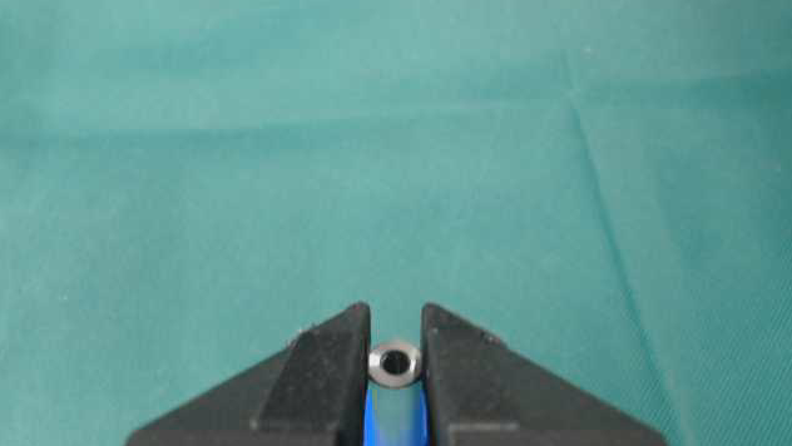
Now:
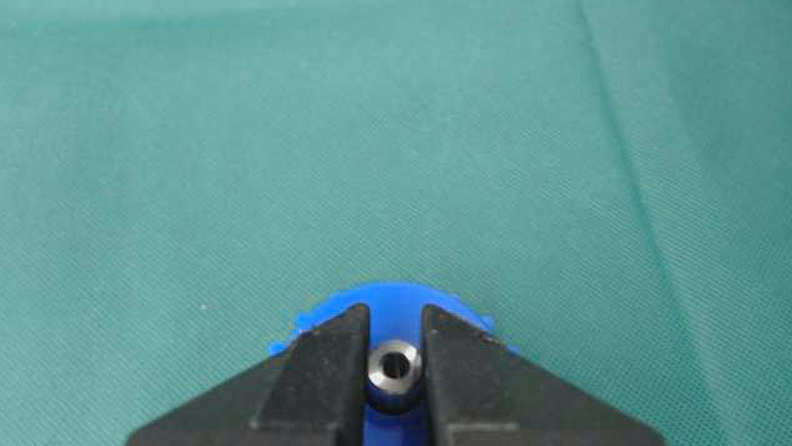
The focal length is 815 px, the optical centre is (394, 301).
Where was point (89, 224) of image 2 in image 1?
[152, 315]
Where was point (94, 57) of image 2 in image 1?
[156, 166]
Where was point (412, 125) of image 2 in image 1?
[431, 228]
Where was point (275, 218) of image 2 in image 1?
[312, 310]
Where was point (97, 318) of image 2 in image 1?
[159, 397]
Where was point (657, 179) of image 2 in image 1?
[645, 277]
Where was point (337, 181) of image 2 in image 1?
[366, 277]
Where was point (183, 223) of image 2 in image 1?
[233, 314]
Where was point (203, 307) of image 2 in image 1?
hidden
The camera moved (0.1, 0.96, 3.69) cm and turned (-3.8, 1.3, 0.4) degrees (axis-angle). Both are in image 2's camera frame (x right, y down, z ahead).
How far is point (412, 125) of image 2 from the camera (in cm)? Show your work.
Match in image 1: (431, 228)
Lens distortion: small
Without the rotation = (431, 228) rotated by (3.8, -1.3, -0.4) degrees = (412, 173)
Shift in y = 173 − 125 = 48 px
Pixels from centre = 173 − 301 = -128 px
Depth = (focal length × move down − pixels from centre × move ahead) / shift = (815 × 0.96 − (-128) × 3.69) / 48 = (782.4 − (-472.32)) / 48 = 1254.72 / 48 = 26.1 cm
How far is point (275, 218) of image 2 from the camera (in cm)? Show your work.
Match in image 1: (312, 310)
Lens distortion: small
Without the rotation = (312, 310) rotated by (3.8, -1.3, -0.4) degrees = (293, 256)
Shift in y = 256 − 218 = 38 px
Pixels from centre = 256 − 301 = -45 px
Depth = (focal length × move down − pixels from centre × move ahead) / shift = (815 × 0.96 − (-45) × 3.69) / 38 = (782.4 − (-166.05)) / 38 = 948.45 / 38 = 25.0 cm
